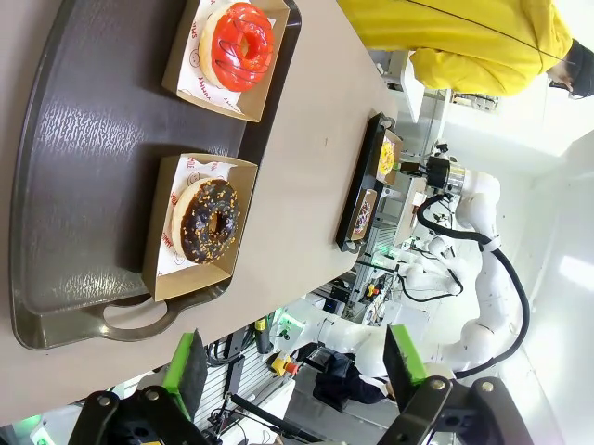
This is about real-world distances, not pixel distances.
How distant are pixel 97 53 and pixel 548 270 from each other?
419.3 cm

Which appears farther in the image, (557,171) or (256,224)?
(557,171)

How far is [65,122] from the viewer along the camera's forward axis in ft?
0.65

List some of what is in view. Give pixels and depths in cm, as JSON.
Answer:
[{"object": "boxed red-iced donut", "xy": [239, 45], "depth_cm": 28.3}]

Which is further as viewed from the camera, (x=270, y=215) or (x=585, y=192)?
(x=585, y=192)

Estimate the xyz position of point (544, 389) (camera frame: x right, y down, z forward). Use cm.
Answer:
(228.1, 150.2, 221.5)

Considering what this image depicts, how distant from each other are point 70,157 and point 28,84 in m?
0.07

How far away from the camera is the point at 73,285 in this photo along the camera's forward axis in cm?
24.4

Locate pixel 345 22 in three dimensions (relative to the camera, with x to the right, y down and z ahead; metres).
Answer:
(0.092, -0.380, 0.541)

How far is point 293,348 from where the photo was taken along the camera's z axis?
1.12 metres

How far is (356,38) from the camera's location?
605mm

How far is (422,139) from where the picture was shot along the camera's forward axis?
3.68 metres

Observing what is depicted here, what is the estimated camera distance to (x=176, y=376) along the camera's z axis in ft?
0.32

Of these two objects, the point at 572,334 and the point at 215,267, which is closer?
the point at 215,267

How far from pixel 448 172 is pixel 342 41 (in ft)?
1.73

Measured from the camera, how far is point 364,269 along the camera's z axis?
8.101 feet

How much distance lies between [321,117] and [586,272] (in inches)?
128.30

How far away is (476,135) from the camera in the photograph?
12.015 feet
